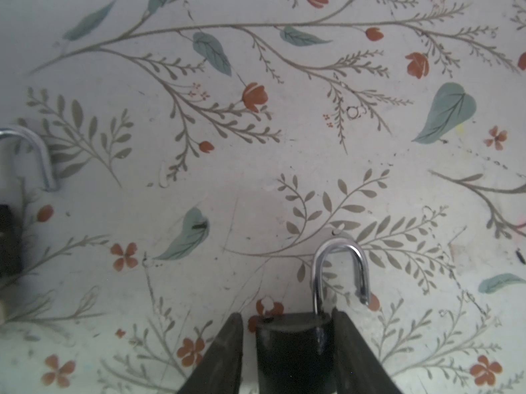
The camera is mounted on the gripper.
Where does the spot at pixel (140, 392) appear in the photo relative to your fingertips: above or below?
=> below
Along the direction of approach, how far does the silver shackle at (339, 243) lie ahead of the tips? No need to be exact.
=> 21 millimeters
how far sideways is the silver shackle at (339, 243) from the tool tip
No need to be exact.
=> 23 millimeters right
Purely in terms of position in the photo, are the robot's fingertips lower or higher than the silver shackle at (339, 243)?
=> lower
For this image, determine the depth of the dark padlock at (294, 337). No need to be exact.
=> 83 millimeters
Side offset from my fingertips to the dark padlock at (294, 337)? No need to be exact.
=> 2 millimeters right
